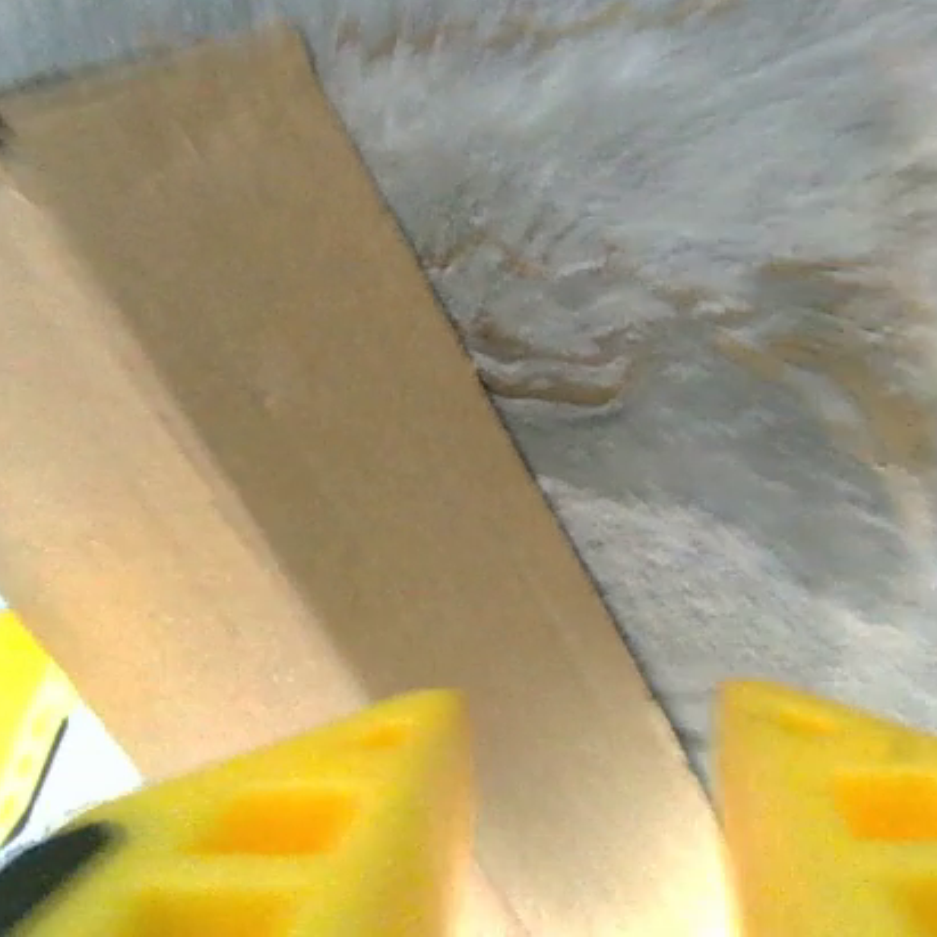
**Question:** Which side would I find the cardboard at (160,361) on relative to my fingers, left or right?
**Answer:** left

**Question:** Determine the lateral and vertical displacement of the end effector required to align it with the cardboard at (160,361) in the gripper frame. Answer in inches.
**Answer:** left: 2.0; up: 1.2

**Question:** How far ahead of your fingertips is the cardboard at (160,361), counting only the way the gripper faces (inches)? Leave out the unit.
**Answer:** 1.2

